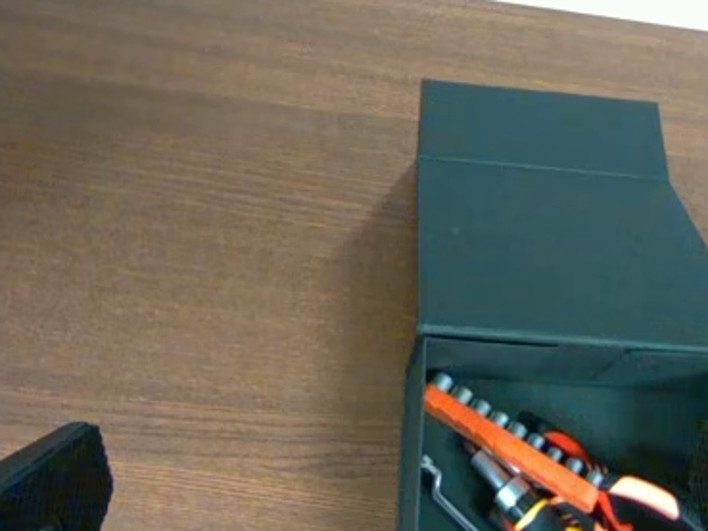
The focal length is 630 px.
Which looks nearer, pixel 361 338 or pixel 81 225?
pixel 361 338

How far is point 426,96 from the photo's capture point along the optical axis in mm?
509

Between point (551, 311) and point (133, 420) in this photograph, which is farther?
point (133, 420)

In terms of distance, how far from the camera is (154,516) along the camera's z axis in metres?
0.388

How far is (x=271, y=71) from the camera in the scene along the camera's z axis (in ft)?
1.709

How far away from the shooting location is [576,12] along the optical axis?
548mm

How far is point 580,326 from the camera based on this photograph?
34.6cm

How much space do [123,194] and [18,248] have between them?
0.079m

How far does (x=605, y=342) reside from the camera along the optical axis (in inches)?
13.39

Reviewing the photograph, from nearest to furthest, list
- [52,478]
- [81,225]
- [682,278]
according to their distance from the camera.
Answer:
[52,478]
[682,278]
[81,225]

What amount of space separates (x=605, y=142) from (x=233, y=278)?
12.31 inches

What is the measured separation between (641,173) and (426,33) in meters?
0.220

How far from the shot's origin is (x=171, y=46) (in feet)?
1.745

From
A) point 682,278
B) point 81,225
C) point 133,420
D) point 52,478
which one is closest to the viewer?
point 52,478

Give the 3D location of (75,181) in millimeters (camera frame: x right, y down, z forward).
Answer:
(-207, -64, 481)

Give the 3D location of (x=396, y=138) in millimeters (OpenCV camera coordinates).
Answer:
(34, -102, 494)

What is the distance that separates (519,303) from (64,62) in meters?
0.419

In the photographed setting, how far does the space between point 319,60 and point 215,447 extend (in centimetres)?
31.8

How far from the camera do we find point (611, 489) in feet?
1.174

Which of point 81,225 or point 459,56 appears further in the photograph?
point 459,56

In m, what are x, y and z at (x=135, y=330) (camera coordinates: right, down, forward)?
(-0.146, 0.043, 0.434)

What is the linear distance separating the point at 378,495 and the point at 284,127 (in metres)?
0.283

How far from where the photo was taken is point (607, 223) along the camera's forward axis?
1.416 ft
